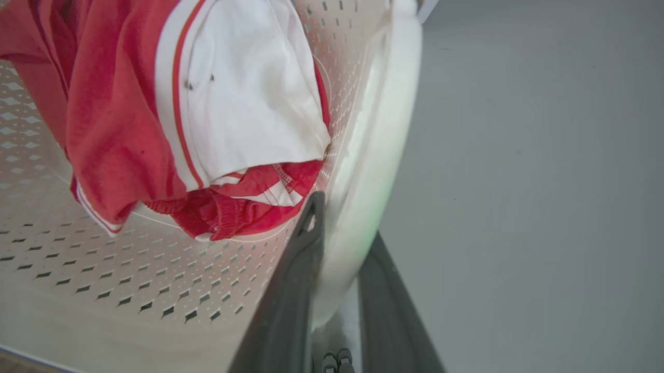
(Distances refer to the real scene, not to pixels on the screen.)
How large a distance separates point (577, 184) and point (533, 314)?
0.632ft

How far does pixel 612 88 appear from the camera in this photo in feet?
1.187

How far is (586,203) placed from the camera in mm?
344

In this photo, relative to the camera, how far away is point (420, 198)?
33.5 cm

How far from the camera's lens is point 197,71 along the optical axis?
0.522 feet

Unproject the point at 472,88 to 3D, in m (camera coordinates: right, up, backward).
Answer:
(0.201, 0.136, -0.356)

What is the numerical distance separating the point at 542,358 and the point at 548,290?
0.091 m

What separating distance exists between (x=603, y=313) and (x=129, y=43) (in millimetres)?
599

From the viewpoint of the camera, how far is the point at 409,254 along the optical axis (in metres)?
0.327

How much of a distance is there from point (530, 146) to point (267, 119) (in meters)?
0.367

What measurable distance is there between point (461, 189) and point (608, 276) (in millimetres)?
248

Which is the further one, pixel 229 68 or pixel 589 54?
pixel 589 54

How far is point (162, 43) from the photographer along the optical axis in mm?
153

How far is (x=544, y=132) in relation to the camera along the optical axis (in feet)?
1.152

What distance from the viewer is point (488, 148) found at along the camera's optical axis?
0.346 metres

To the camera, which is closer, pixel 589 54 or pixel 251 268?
pixel 251 268

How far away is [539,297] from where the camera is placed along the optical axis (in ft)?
1.082

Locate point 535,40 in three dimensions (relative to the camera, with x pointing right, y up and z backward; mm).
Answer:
(306, 215, -364)

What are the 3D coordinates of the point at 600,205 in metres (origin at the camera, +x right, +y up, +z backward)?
(0.385, -0.030, -0.345)

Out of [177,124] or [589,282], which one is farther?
[589,282]

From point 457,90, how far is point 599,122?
0.223 meters
